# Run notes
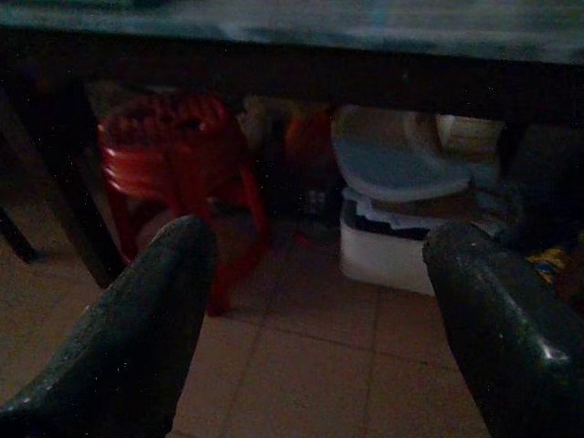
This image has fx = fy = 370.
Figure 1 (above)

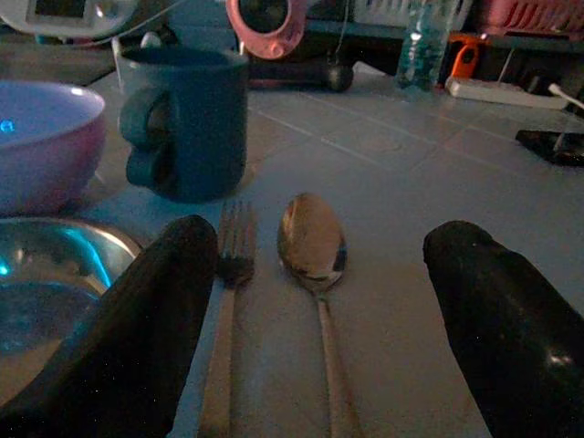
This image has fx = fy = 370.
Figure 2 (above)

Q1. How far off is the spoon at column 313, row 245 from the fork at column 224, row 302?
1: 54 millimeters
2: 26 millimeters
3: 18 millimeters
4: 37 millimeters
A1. 1

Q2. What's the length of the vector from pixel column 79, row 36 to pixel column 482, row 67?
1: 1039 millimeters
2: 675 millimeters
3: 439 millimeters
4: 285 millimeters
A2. 2

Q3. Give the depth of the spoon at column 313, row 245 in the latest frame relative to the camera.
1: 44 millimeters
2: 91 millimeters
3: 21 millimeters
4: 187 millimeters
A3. 4

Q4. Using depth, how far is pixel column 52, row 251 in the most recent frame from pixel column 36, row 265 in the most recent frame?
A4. 8 millimeters

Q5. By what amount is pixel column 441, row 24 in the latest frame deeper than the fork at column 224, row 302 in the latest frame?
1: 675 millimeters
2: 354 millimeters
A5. 2

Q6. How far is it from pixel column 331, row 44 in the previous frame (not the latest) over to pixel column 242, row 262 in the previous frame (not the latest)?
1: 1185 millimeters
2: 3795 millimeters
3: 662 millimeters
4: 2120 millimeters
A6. 3

